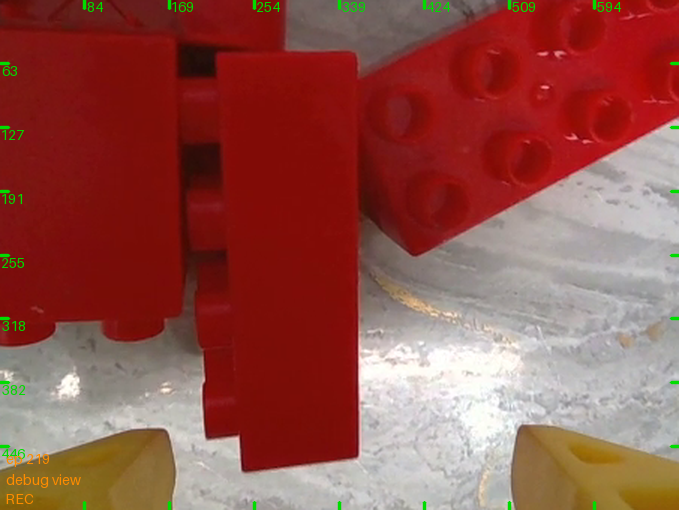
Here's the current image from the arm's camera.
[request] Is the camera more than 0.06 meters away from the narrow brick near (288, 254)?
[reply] Yes.
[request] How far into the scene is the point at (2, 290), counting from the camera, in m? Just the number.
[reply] 0.077
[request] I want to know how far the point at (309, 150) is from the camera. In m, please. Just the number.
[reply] 0.081
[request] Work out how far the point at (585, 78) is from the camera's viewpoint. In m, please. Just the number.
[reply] 0.100
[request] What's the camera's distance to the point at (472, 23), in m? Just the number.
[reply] 0.096
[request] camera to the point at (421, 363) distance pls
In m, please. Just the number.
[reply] 0.130
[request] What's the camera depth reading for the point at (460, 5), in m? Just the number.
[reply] 0.111
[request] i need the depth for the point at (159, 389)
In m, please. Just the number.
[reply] 0.119
